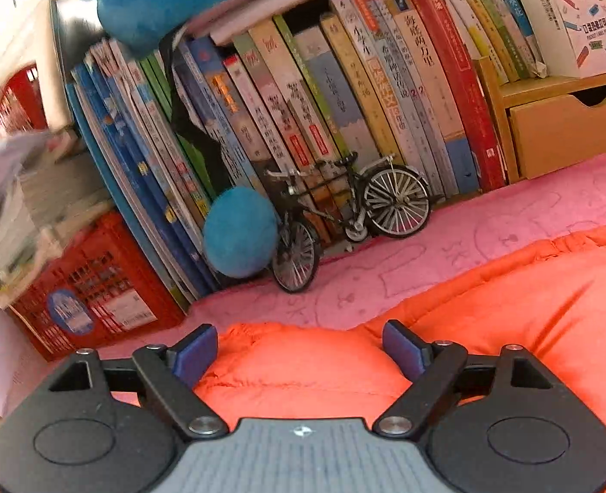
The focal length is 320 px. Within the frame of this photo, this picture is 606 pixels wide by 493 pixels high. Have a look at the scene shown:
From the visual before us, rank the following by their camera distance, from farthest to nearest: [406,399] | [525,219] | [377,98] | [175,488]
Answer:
[377,98]
[525,219]
[406,399]
[175,488]

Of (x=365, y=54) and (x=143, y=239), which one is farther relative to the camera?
(x=143, y=239)

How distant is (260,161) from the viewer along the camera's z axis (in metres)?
0.293

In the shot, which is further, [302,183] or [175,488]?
[302,183]

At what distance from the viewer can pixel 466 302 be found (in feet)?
0.414

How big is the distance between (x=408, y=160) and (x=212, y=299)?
24.2cm

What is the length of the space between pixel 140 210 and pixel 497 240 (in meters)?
0.316

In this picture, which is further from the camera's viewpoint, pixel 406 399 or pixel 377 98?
pixel 377 98

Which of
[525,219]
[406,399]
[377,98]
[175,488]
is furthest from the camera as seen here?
[377,98]

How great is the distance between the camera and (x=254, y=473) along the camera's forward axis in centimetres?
4.6

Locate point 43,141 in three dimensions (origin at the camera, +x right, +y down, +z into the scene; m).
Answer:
(-0.273, -0.113, 0.245)

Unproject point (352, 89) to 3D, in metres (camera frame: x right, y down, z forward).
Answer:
(0.046, -0.146, 0.273)

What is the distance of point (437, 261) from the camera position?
0.230m

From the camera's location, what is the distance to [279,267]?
0.961ft

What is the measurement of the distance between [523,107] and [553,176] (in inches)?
2.82

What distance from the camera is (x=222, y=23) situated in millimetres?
230

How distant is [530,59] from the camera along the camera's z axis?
0.235 metres

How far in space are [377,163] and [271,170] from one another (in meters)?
0.099

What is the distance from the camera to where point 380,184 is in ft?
0.928

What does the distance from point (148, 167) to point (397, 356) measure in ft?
0.865

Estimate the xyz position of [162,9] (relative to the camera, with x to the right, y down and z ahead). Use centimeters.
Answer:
(-12.7, -21.8, 21.6)

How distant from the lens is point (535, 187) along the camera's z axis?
9.17 inches

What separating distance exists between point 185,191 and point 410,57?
241 millimetres
